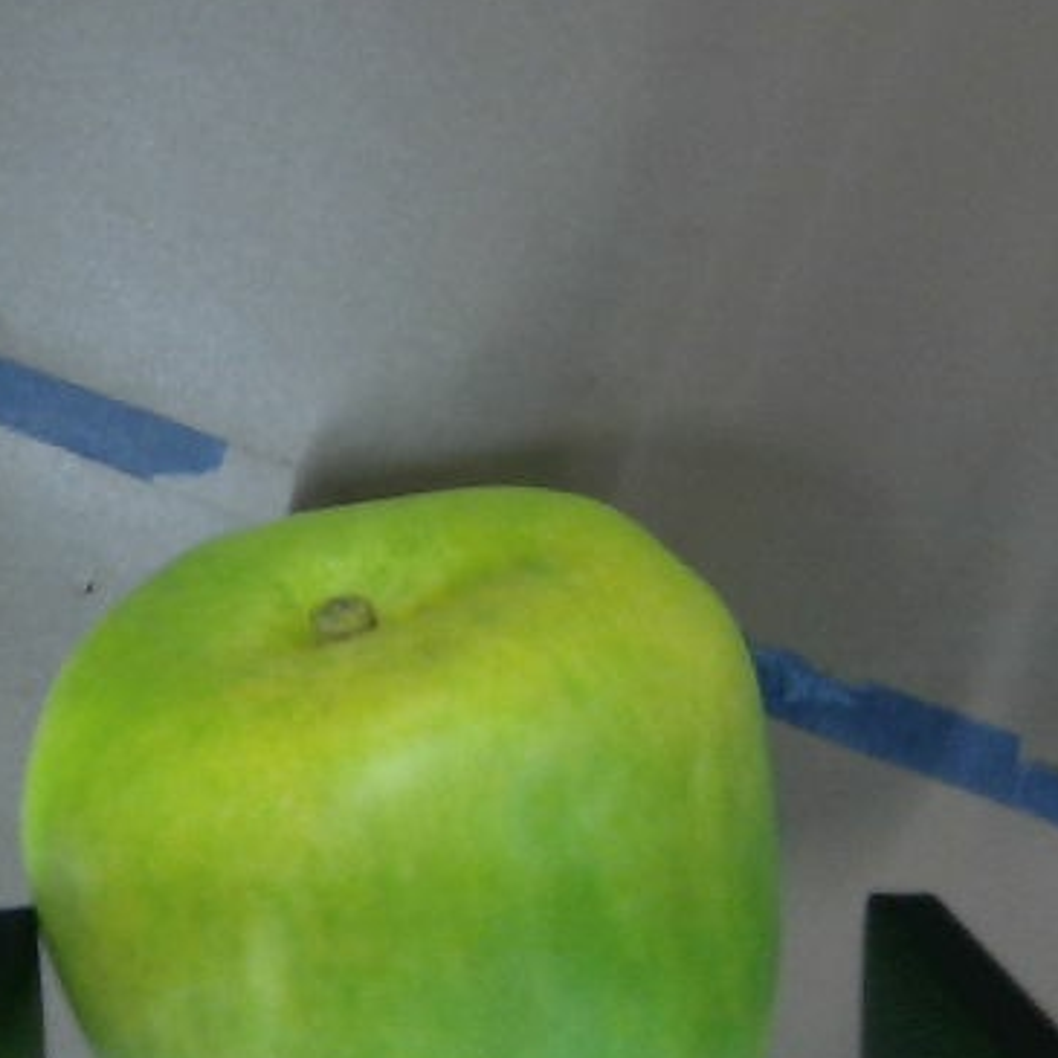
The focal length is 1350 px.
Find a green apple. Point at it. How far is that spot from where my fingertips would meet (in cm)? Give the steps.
Where the fingertips would meet: pixel (444, 931), depth ≈ 16.0 cm
Green apple: pixel (401, 830), depth ≈ 11.5 cm
Ahead = object depth − fingertip depth = 11.5 − 16.0 = -4.5 cm
Right of the fingertips ≈ -0.7 cm
Down from the fingertips ≈ -2.5 cm
Total distance = √(ahead² + right² + down²) = √((-4.5)² + (-0.7)² + (-2.5)²) = 5.2 cm
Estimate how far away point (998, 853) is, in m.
0.176
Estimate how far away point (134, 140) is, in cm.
17.3
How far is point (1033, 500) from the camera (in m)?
0.162
